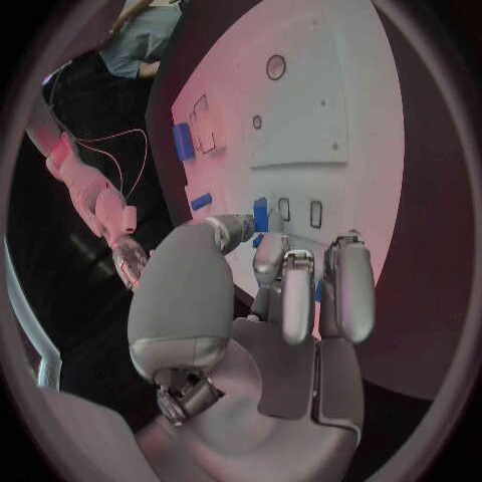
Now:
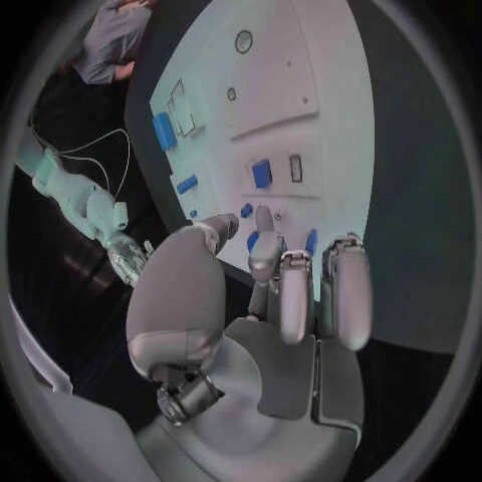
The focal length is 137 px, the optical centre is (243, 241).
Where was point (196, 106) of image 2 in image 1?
[218, 126]
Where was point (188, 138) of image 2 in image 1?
[207, 155]
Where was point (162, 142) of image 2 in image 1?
[180, 152]
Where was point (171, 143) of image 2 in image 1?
[189, 155]
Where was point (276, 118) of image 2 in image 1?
[302, 159]
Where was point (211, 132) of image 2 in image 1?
[231, 155]
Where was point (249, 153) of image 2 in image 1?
[269, 187]
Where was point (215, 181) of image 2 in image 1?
[230, 205]
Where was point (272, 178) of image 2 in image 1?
[290, 217]
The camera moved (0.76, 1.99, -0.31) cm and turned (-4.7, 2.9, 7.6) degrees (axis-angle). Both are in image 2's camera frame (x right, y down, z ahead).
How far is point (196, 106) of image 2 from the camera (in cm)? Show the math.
In image 1: (218, 126)
Lens distortion: too large to triangulate
Estimated depth ≈ 15.4 cm
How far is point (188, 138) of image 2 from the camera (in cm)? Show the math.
In image 1: (207, 155)
Lens distortion: too large to triangulate
Estimated depth ≈ 20.8 cm
